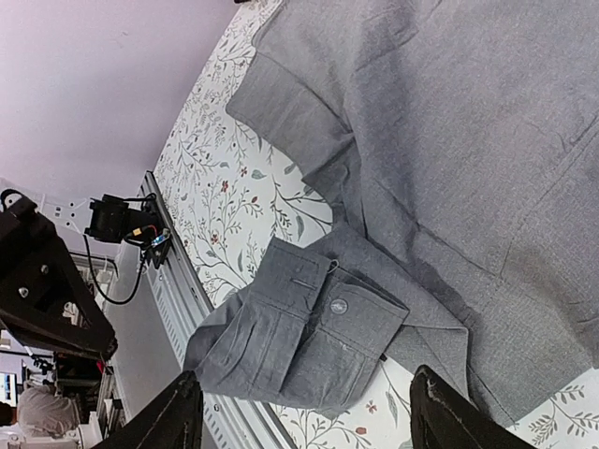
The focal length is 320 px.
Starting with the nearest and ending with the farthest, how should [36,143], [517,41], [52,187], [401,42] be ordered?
[517,41] < [401,42] < [36,143] < [52,187]

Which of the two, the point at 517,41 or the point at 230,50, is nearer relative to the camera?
the point at 517,41

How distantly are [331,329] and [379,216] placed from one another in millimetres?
97

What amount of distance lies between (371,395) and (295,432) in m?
0.102

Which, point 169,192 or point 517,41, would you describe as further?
point 169,192

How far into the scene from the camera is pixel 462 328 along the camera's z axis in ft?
0.603

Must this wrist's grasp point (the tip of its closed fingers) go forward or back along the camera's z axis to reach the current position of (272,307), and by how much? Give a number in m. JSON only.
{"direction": "forward", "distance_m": 0.139}

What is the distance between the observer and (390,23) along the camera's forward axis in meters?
0.283

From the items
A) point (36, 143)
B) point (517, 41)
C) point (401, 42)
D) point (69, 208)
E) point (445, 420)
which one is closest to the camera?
point (445, 420)

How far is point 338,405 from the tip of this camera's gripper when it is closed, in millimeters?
169

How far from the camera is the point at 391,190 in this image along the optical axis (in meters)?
0.247

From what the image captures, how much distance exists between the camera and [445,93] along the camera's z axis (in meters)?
0.232

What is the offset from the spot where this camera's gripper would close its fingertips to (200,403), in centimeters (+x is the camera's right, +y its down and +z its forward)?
(-3.6, 1.1, 0.2)

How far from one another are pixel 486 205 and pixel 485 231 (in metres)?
0.018

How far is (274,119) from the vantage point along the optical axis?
15.44 inches

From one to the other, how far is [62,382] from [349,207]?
3.689 meters

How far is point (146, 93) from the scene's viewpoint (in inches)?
25.47

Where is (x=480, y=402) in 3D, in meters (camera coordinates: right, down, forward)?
(0.122, 0.122, 0.170)

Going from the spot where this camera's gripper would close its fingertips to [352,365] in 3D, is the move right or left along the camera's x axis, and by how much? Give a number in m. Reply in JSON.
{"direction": "right", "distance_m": 0.037}

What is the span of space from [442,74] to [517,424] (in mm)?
277

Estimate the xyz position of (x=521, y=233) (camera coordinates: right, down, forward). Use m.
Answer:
(0.144, 0.007, 0.175)

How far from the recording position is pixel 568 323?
0.463 ft

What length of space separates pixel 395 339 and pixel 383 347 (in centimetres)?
1.1

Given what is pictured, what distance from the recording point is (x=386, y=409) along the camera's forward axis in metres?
0.218

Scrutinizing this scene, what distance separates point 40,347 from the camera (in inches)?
5.95

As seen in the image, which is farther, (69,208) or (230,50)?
(230,50)

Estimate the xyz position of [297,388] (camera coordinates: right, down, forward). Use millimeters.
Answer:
(-3, 128, 224)
